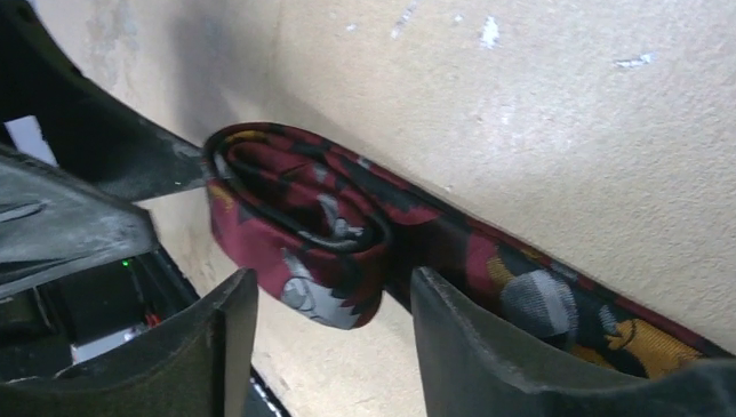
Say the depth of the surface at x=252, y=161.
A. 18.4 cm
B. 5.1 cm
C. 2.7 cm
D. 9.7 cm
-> A
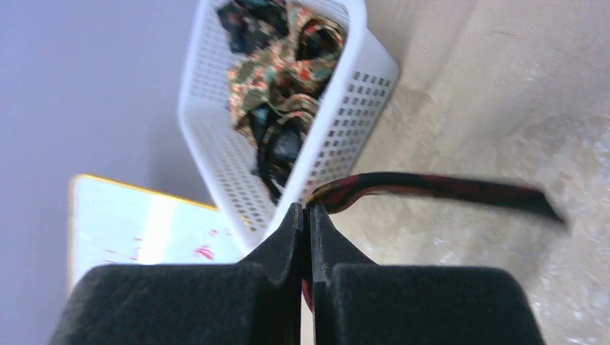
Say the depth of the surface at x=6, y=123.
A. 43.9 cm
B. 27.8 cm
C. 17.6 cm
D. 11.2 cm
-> A
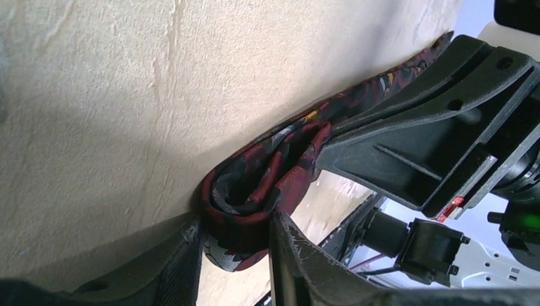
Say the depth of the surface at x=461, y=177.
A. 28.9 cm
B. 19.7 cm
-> B
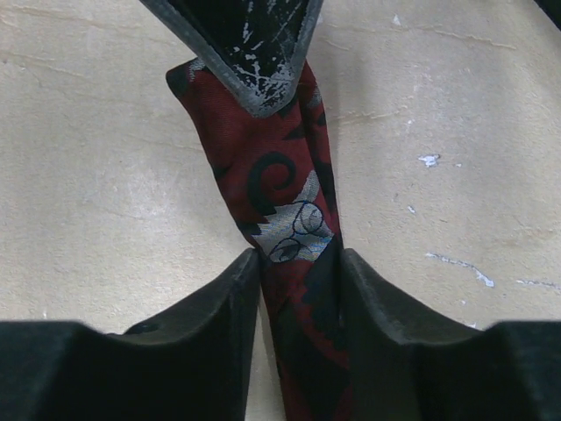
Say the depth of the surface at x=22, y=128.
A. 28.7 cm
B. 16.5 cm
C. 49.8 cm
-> B
